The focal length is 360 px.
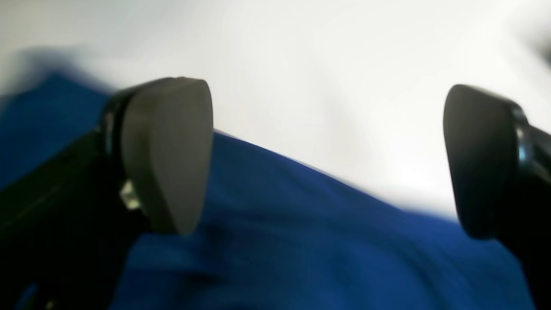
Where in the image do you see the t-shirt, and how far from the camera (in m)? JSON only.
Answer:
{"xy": [310, 268], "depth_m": 0.274}

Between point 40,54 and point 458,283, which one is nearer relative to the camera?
point 458,283

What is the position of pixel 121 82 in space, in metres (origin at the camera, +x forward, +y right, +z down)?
(0.350, -0.140, -0.068)

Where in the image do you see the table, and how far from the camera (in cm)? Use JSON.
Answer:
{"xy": [349, 34], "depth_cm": 33.3}

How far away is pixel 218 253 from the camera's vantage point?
287 millimetres

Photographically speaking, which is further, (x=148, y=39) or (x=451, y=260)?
(x=148, y=39)

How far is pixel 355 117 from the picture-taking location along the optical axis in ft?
1.005

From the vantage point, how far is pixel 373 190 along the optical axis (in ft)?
0.931

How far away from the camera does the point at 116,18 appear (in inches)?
14.76

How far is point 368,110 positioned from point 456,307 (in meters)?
0.169

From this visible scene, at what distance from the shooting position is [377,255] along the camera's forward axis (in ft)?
0.882

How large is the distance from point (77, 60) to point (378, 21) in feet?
0.957

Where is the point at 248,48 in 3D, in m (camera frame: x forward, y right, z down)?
(0.343, -0.025, -0.102)

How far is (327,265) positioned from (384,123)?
0.127m

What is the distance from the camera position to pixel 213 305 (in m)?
0.276

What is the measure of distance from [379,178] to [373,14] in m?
0.167

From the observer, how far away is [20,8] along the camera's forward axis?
1.291 ft

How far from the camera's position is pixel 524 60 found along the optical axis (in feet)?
0.981
